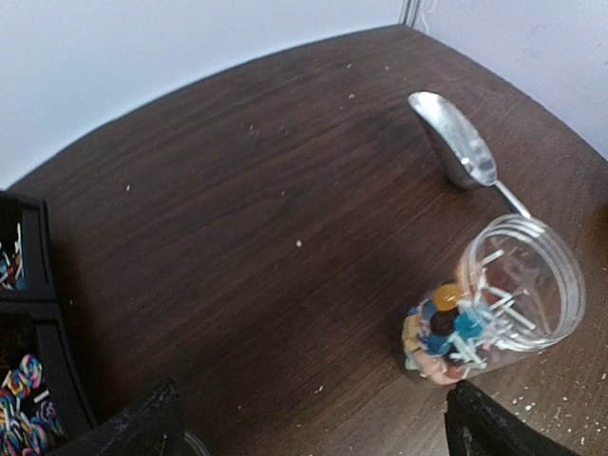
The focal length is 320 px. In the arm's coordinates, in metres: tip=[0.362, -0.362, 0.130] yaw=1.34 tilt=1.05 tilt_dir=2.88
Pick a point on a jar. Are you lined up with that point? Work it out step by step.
Jar: at (461, 334)
Going straight down, the gripper lands at: (304, 420)
Gap right in the picture: about 0.076 m
Gap up in the picture: about 0.034 m
Picture right, in the arm's axes = (cos(yaw), sin(yaw)) = (cos(1.34), sin(1.34)) = (0.229, 0.973)
Picture up, in the arm's axes = (-sin(yaw), cos(yaw)) = (-0.973, 0.229)
Move = gap right * picture right + gap up * picture up = 0.076 * (0.229, 0.973) + 0.034 * (-0.973, 0.229) = (-0.016, 0.082) m
New position = tip + move = (0.362, -0.362) + (-0.016, 0.082) = (0.346, -0.280) m
Distance to move = sqrt((-0.016)^2 + 0.082^2) = 0.084 m
Lined up (within 0.02 m)? 0.084 >= 0.02, so no
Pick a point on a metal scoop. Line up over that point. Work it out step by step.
Metal scoop: at (465, 156)
Going straight down, the gripper lands at: (304, 420)
Gap right in the picture: about 0.152 m
Gap up in the picture: about 0.220 m
Picture right, in the arm's axes = (cos(yaw), sin(yaw)) = (cos(1.34), sin(1.34)) = (0.229, 0.973)
Picture up, in the arm's axes = (-sin(yaw), cos(yaw)) = (-0.973, 0.229)
Move = gap right * picture right + gap up * picture up = 0.152 * (0.229, 0.973) + 0.220 * (-0.973, 0.229) = (-0.179, 0.198) m
New position = tip + move = (0.362, -0.362) + (-0.179, 0.198) = (0.183, -0.164) m
Distance to move = sqrt((-0.179)^2 + 0.198^2) = 0.267 m
Lined up to begin with (within 0.02 m)? 0.267 >= 0.02, so no
